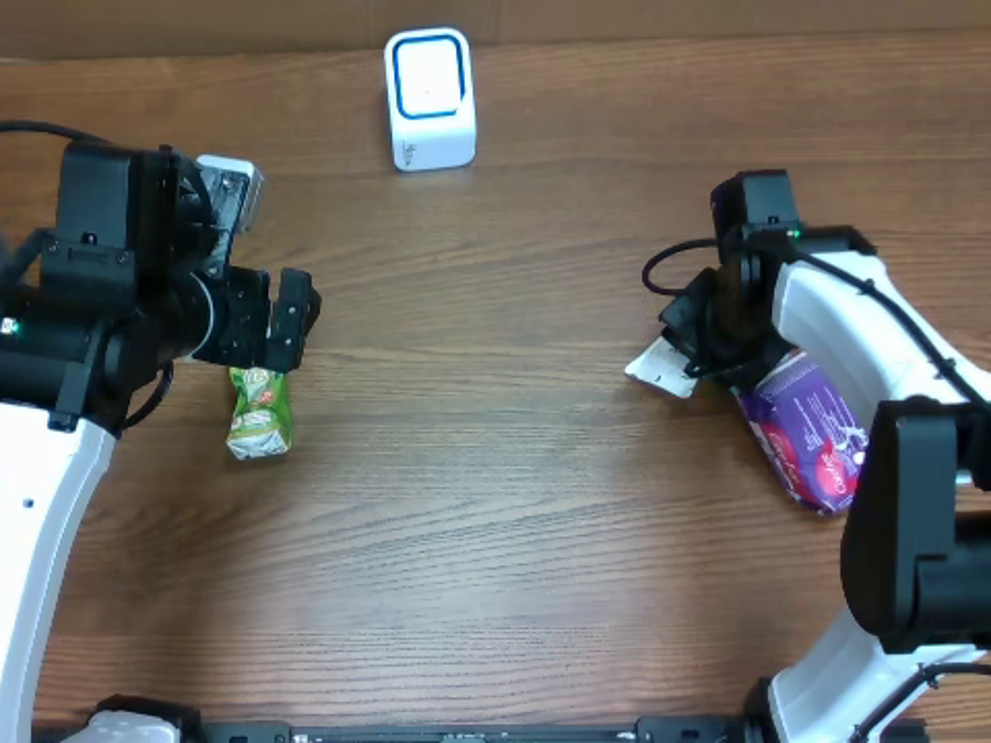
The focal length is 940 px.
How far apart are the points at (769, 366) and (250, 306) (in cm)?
47.4
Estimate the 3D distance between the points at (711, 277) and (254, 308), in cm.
44.5
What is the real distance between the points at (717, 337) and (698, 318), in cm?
3.8
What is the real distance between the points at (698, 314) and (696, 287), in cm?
2.7
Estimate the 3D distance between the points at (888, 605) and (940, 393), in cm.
11.2
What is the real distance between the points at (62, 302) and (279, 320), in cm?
19.1
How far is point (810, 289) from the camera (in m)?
0.600
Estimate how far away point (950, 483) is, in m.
0.459
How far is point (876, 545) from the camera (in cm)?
48.4
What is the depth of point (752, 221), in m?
0.715
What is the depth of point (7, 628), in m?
0.402
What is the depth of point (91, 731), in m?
0.627
